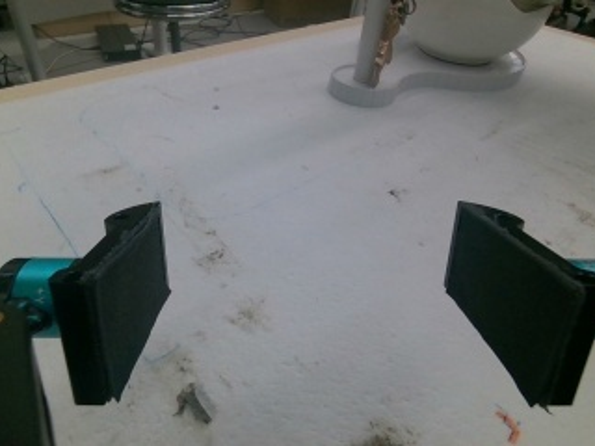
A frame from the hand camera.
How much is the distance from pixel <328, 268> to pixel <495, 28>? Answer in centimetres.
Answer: 29.2 cm.
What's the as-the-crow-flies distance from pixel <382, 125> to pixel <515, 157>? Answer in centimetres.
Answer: 9.9 cm.
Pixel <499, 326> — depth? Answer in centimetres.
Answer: 8.9 cm.
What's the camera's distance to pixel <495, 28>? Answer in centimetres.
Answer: 35.6 cm.
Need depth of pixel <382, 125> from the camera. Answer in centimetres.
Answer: 31.8 cm.
